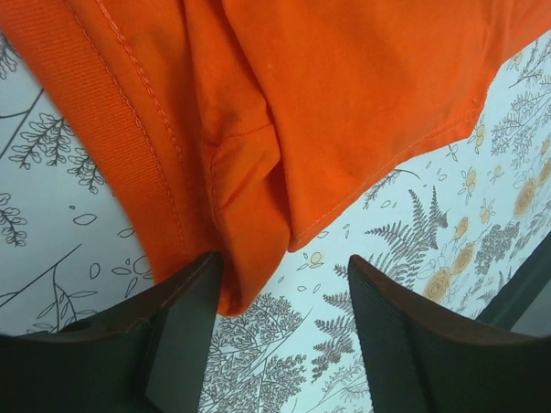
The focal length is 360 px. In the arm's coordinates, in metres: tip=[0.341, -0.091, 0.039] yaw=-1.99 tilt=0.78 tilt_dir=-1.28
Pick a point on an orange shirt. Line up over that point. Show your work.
Orange shirt: pixel (236, 118)
Going straight down, the gripper lands at: (273, 255)
Offset right in the image ≈ -0.018 m
Offset up in the image ≈ 0.059 m
Image right, in the arm's axes = (cos(yaw), sin(yaw)) = (cos(-1.99), sin(-1.99)) = (-0.407, -0.913)
Image up, in the arm's axes = (-sin(yaw), cos(yaw)) = (0.913, -0.407)
Move = offset right · image right + offset up · image up = -0.018 · (-0.407, -0.913) + 0.059 · (0.913, -0.407) = (0.061, -0.008) m
New position = tip + move = (0.341, -0.091) + (0.061, -0.008) = (0.402, -0.099) m
Distance to move = √(0.061² + (-0.008)²) = 0.062 m
Lined up already (within 0.02 m)? 0.062 ≥ 0.02, so no
